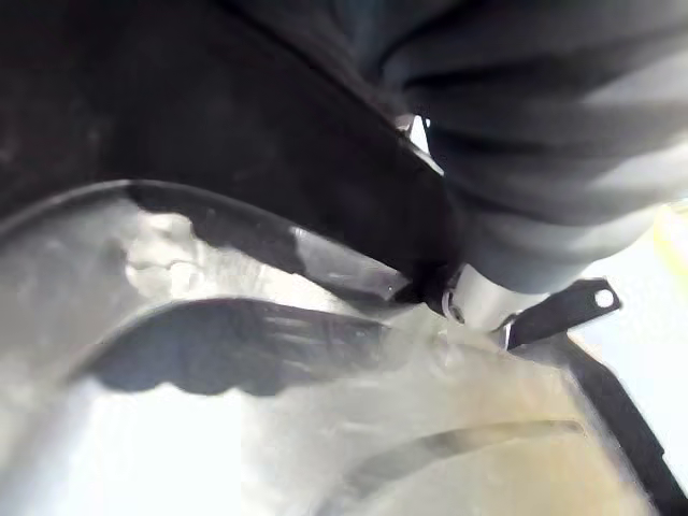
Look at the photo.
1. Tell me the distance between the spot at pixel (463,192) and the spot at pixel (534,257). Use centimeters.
2.4
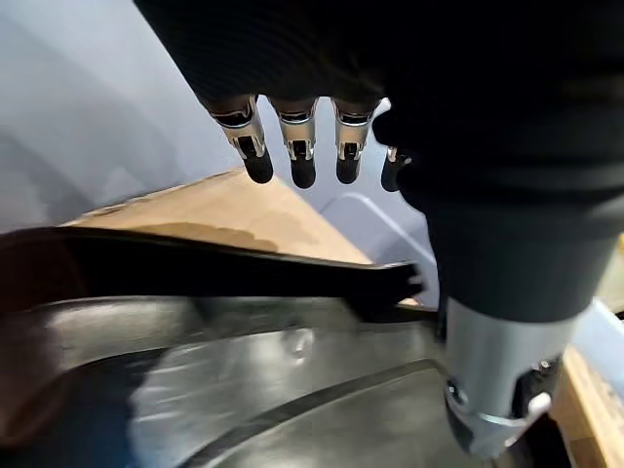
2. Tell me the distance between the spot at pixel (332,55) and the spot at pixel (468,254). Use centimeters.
4.8
